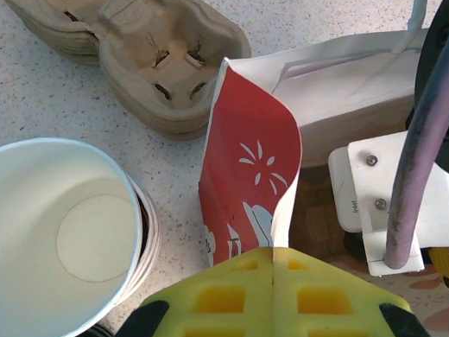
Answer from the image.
how far forward along the gripper's axis is the paper bag at pixel [256, 164] relative to the finger tips
Answer: approximately 3.0 centimetres
If the end effector should aim straight at the paper bag at pixel [256, 164], what in-plane move is needed?
Answer: left: 0.6 centimetres, up: 1.4 centimetres
